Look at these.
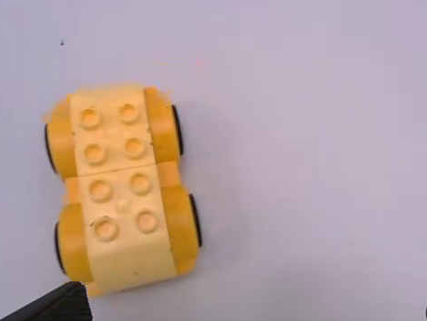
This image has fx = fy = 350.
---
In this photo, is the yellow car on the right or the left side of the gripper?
left

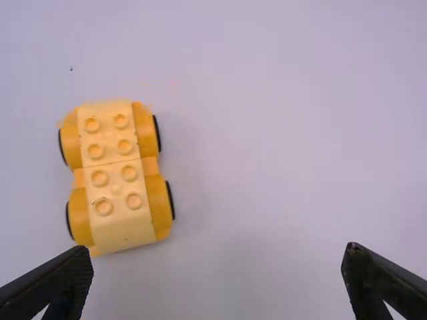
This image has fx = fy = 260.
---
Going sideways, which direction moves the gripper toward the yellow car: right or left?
left

